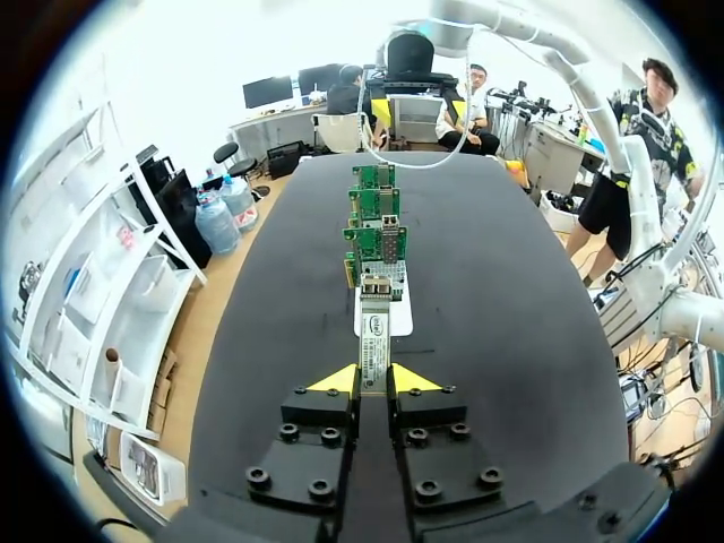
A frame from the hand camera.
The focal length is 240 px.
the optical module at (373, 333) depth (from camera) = 11.0 centimeters
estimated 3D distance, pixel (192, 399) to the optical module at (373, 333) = 138.7 centimeters
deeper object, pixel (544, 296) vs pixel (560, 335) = Pixel (544, 296)
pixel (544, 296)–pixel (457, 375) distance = 21.9 centimeters
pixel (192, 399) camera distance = 87.3 centimeters
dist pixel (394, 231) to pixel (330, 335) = 17.8 centimeters
